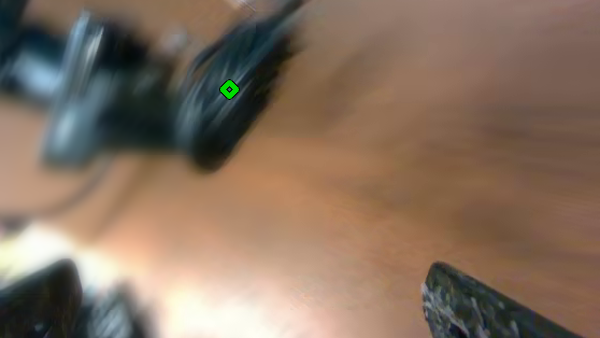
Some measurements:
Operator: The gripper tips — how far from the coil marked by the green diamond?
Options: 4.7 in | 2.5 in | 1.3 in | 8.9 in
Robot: 4.7 in
